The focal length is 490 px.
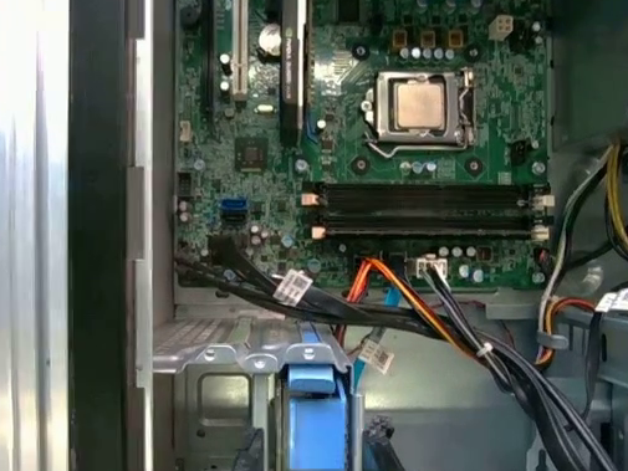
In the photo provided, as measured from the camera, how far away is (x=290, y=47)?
254mm

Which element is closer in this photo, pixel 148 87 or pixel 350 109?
pixel 148 87

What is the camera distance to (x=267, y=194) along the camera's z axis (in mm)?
319

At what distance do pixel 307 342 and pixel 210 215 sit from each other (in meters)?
0.15

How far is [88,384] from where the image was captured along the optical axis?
155mm

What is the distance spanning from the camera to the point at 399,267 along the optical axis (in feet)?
0.97

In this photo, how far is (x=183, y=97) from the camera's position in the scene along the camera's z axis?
31.7 cm

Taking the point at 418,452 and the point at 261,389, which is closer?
the point at 261,389

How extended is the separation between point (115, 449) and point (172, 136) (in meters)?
0.20

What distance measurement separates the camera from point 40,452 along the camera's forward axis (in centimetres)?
31.8

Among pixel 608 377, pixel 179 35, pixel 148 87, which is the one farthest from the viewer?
pixel 179 35

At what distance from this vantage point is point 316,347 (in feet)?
0.59

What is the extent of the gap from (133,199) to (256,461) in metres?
0.09

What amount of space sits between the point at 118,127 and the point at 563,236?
0.940 feet

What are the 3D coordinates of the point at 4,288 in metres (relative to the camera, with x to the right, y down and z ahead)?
(-0.212, 0.036, 0.321)

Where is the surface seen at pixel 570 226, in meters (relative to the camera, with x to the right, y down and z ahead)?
(0.168, -0.005, 0.331)

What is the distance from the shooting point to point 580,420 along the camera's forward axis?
0.25 metres

